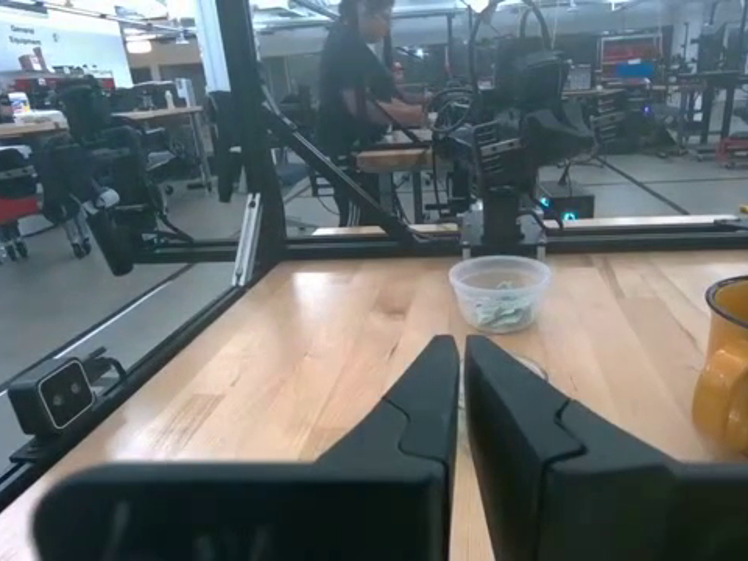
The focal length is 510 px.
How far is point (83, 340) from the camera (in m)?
2.414
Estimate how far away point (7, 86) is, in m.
3.816
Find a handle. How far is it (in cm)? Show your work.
Location: (722, 398)
Edges: (718, 440), (735, 341)
Size in pixels = √((735 - 718)² + (440 - 341)²) = 100 px
Real size ≈ 6.0 cm
Depth = focal length · real size / size in pixels = 510 · 6.0 / 100 = 30.6 cm
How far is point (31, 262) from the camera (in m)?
3.650
